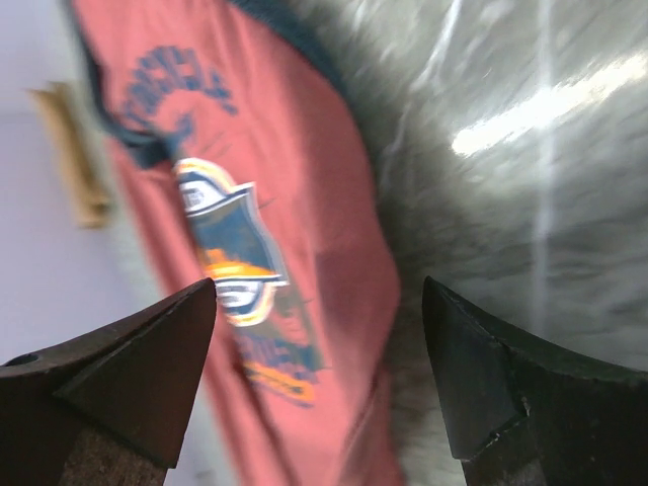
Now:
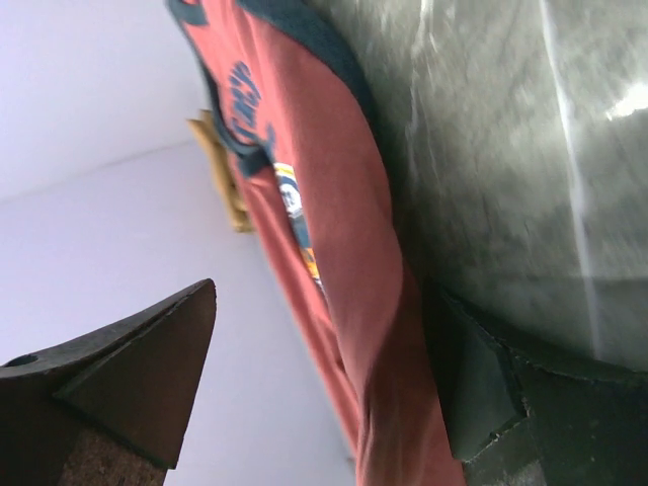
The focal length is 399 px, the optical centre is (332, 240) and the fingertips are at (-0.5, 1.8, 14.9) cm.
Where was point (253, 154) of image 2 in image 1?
[151, 145]
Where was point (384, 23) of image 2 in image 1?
[385, 56]
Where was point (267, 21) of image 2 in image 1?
[267, 25]
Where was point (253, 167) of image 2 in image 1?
[151, 159]
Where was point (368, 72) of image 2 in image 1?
[350, 93]
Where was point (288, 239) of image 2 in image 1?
[182, 238]
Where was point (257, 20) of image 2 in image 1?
[251, 21]
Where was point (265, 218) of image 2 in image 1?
[153, 214]
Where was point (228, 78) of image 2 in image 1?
[136, 59]
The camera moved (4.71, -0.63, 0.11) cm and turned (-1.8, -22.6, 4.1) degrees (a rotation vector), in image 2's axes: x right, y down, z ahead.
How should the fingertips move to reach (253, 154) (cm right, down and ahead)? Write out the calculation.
In image 1: (151, 145)
Lens distortion: small
Corrected for the turn = (151, 145) rotated by (1.8, 22.6, -4.1) degrees = (313, 148)
Parallax in x = 313 − 253 = 60 px
Pixels from centre = 313 − 332 = -19 px
Depth = (focal length × move right − pixels from centre × move ahead) ÷ parallax = (399 × 4.71 − (-19) × 0.11) ÷ 60 = (1879.29 − (-2.09)) ÷ 60 = 1881.38 ÷ 60 = 31.4 cm
Right of the camera = (x − centre x) × depth ÷ focal length = (253 − 332) × 31.4 ÷ 399 = -6.2 cm
Down from the camera = (y − centre y) × depth ÷ focal length = (154 − 240) × 31.4 ÷ 399 = -6.8 cm
Offset = (right, down, depth) − fingertips = (-6.2, -6.8, 31.4) − (-0.5, 1.8, 14.9) = (-5.7, -8.6, 16.5) cm
Between the fingers? no
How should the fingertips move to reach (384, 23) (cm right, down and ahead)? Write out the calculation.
In image 1: (385, 56)
Lens distortion: small
Corrected for the turn = (385, 56) rotated by (1.8, 22.6, -4.1) degrees = (549, 3)
Parallax in x = 549 − 384 = 165 px
Pixels from centre = 549 − 332 = 217 px
Depth = (focal length × move right − pixels from centre × move ahead) ÷ parallax = (399 × 4.71 − 217 × 0.11) ÷ 165 = (1879.29 − 23.87) ÷ 165 = 1855.42 ÷ 165 = 11.2 cm
Right of the camera = (x − centre x) × depth ÷ focal length = (384 − 332) × 11.2 ÷ 399 = 1.5 cm
Down from the camera = (y − centre y) × depth ÷ focal length = (23 − 240) × 11.2 ÷ 399 = -6.1 cm
Offset = (right, down, depth) − fingertips = (1.5, -6.1, 11.2) − (-0.5, 1.8, 14.9) = (2.0, -7.9, -3.7) cm
Between the fingers? no
